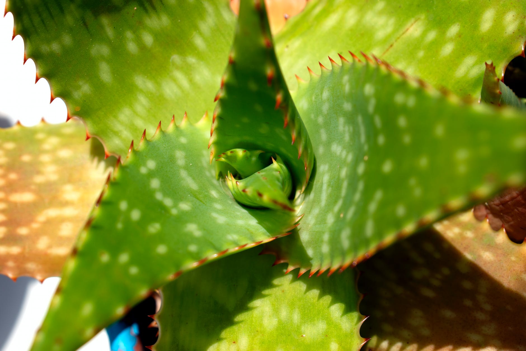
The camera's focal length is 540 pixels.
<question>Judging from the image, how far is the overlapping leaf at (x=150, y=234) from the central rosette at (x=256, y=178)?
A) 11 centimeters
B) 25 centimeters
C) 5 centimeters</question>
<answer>C</answer>
